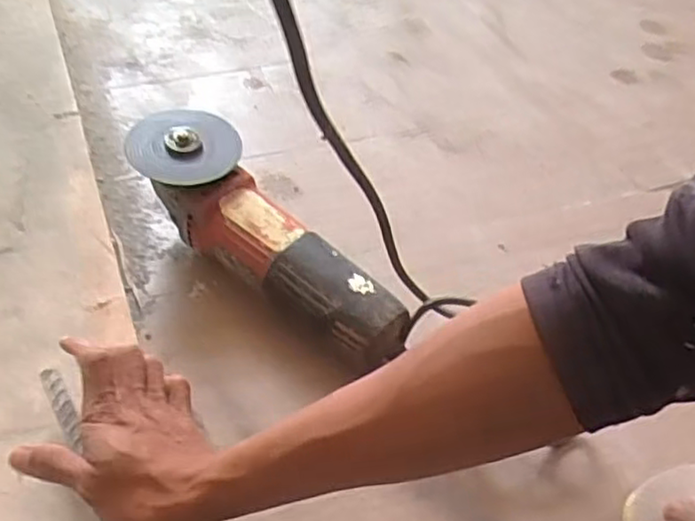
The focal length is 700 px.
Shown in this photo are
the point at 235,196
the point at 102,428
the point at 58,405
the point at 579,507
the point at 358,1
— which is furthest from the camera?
the point at 358,1

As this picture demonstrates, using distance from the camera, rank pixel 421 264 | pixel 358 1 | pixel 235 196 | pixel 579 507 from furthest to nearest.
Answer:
pixel 358 1
pixel 421 264
pixel 235 196
pixel 579 507

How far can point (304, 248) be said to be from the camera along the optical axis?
524mm

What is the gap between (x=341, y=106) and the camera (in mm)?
749

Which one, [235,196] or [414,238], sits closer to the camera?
[235,196]

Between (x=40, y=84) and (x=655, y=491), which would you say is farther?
(x=40, y=84)

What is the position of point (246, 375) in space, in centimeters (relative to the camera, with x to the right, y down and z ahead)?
(-7.6, 8.6, 51.1)

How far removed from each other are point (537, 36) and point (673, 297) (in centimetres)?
70.5

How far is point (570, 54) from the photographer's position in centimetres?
90.2

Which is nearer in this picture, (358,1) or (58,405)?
(58,405)

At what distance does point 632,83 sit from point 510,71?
14.6cm

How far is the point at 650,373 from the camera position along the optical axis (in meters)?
0.311

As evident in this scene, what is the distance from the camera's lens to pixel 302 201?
2.167 ft

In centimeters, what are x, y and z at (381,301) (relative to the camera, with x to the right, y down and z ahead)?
(2.4, 3.0, 50.2)

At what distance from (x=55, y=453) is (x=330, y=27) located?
0.636 meters

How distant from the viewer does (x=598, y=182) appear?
0.709m

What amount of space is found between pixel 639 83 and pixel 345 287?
555 mm

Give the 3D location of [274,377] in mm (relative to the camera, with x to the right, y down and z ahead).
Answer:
(-54, 87, 510)

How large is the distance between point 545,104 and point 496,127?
0.270ft

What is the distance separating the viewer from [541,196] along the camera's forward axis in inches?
27.11

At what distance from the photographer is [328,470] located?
35.6 cm

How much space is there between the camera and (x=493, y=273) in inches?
24.10

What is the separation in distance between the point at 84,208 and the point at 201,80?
23.4 centimetres
